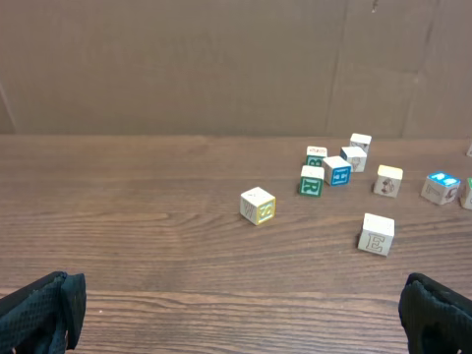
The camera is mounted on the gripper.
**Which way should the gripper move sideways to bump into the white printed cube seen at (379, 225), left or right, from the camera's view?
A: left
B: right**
B

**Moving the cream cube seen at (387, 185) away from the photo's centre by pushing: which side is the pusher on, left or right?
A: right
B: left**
B

